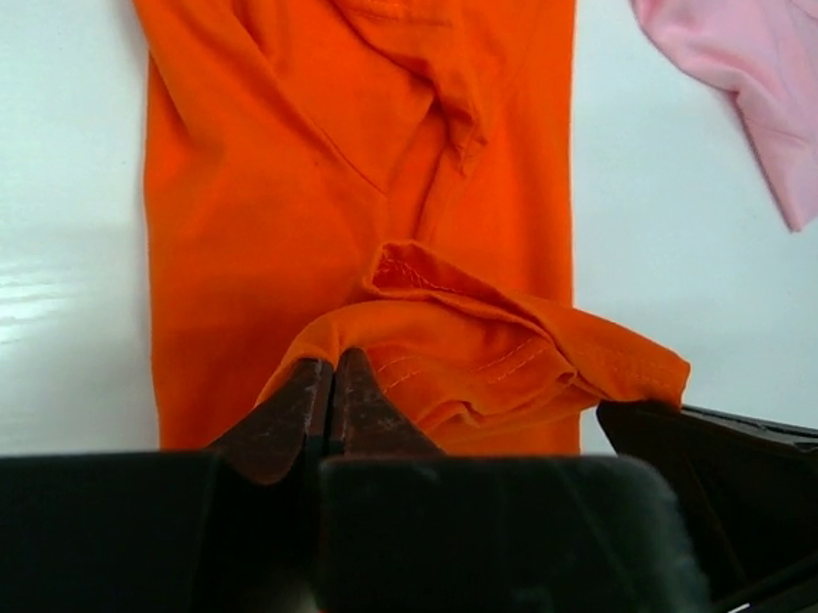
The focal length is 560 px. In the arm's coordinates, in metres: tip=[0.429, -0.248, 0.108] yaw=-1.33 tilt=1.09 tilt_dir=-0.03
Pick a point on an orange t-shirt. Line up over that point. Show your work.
Orange t-shirt: at (357, 129)
Where the gripper would land: (254, 362)
Error right in the image ≈ 0.043 m
Error up in the image ≈ 0.103 m
Image right, in the arm's axes = (cos(yaw), sin(yaw)) = (cos(-1.33), sin(-1.33)) = (0.238, -0.971)
Image up, in the arm's axes = (-sin(yaw), cos(yaw)) = (0.971, 0.238)
Move = error right × image right + error up × image up = 0.043 × (0.238, -0.971) + 0.103 × (0.971, 0.238) = (0.110, -0.017) m
Goal = tip + move = (0.429, -0.248) + (0.110, -0.017) = (0.539, -0.265) m
Length of the move = √(0.110² + (-0.017)²) = 0.111 m
Lined up before moving (within 0.02 m)? 0.111 ≥ 0.02, so no
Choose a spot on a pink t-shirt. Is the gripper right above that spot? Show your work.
Pink t-shirt: at (721, 7)
Where the gripper would land: (254, 362)
Error right in the image ≈ 0.307 m
Error up in the image ≈ 0.236 m
Image right, in the arm's axes = (cos(yaw), sin(yaw)) = (cos(-1.33), sin(-1.33)) = (0.238, -0.971)
Image up, in the arm's axes = (-sin(yaw), cos(yaw)) = (0.971, 0.238)
Move = error right × image right + error up × image up = 0.307 × (0.238, -0.971) + 0.236 × (0.971, 0.238) = (0.302, -0.242) m
Goal = tip + move = (0.429, -0.248) + (0.302, -0.242) = (0.731, -0.490) m
Length of the move = √(0.302² + (-0.242)²) = 0.387 m
Lined up (within 0.02 m)? 0.387 ≥ 0.02, so no
